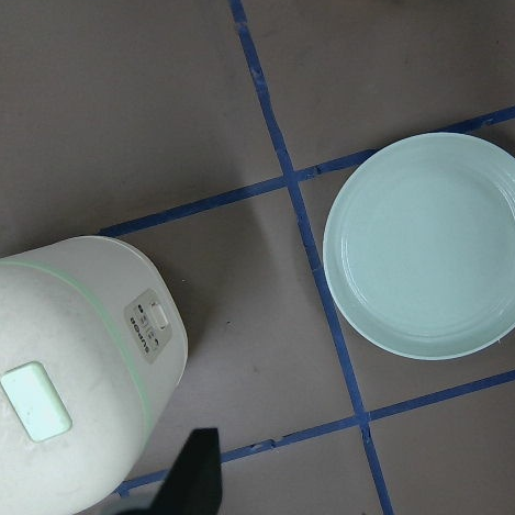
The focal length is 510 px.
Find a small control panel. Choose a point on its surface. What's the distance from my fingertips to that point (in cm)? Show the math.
Where the fingertips would meet: at (371, 435), depth ≈ 16.0 cm
Small control panel: at (148, 322), depth ≈ 37.0 cm
Forward = object depth − fingertip depth = 37.0 − 16.0 = 21.0 cm
Right of the fingertips ≈ -14.6 cm
Down from the fingertips ≈ -0.6 cm
Straight-line distance = √(forward² + right² + down²) = √(21.0² + (-14.6)² + (-0.6)²) = 25.6 cm
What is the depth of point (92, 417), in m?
0.292
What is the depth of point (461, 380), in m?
0.492
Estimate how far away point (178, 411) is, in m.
0.488
